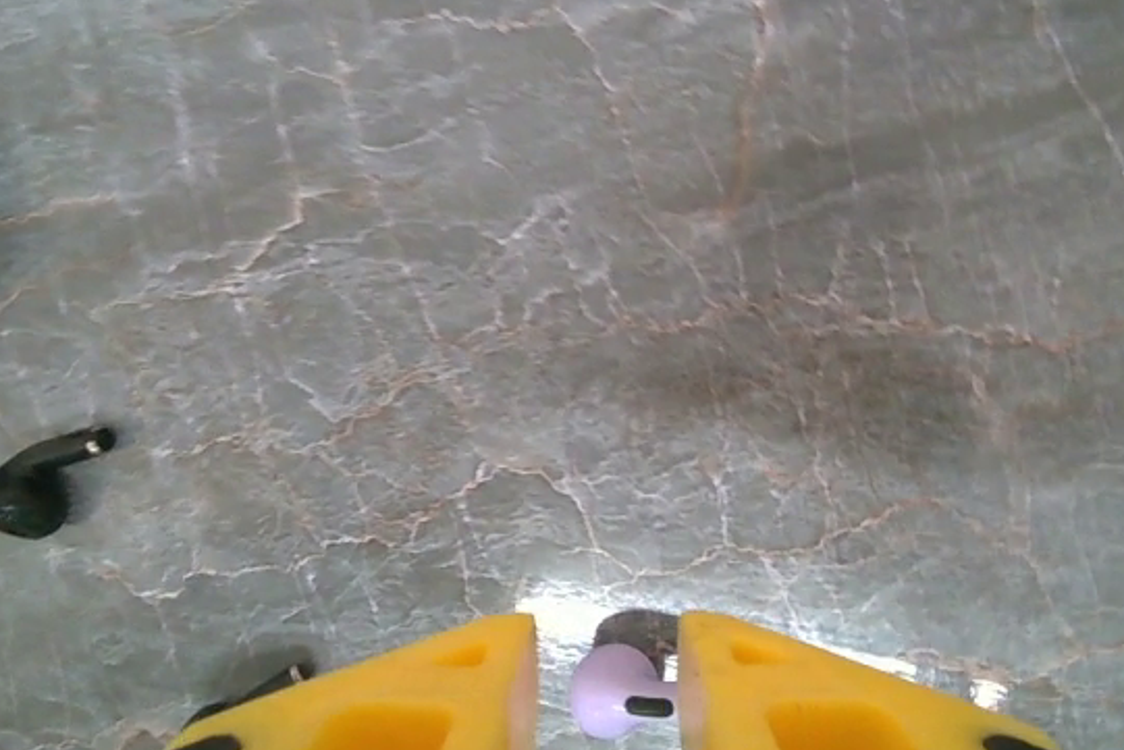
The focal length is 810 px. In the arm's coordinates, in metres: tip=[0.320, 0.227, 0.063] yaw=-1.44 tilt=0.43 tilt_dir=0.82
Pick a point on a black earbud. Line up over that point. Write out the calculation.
Black earbud: at (19, 499)
Going straight down, the gripper lands at: (685, 515)
Offset right in the image ≈ -0.134 m
Offset up in the image ≈ -0.006 m
Image right, in the arm's axes = (cos(yaw), sin(yaw)) = (cos(-1.44), sin(-1.44)) = (0.130, -0.991)
Image up, in the arm's axes = (-sin(yaw), cos(yaw)) = (0.991, 0.130)
Move = offset right × image right + offset up × image up = -0.134 × (0.130, -0.991) + (-0.006) × (0.991, 0.130) = (-0.023, 0.132) m
New position = tip + move = (0.320, 0.227) + (-0.023, 0.132) = (0.297, 0.359) m
Length of the move = √((-0.023)² + 0.132²) = 0.134 m
Lined up already (within 0.02 m)? 0.134 ≥ 0.02, so no
